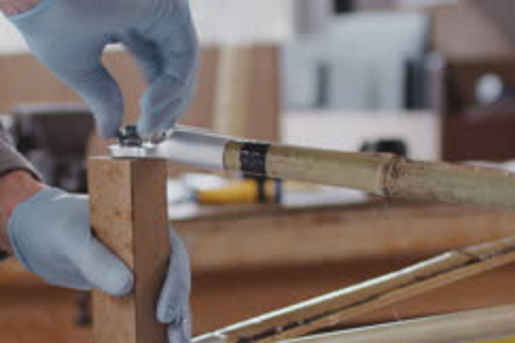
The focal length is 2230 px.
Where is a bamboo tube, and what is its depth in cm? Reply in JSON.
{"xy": [374, 291], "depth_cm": 179.8}
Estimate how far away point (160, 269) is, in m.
1.674
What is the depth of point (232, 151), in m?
1.640
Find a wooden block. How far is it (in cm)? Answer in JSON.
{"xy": [132, 314], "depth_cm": 167.2}
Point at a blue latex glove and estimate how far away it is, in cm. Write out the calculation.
Position in the image: (92, 261)
Edges: (13, 212), (189, 314)
Size in pixels = √((189 − 13)² + (314 − 212)²) = 203 px
True size ≈ 15.8 cm
Depth = focal length × true size / size in pixels = 2230 × 15.8 / 203 = 173.6 cm
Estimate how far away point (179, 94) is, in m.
1.728
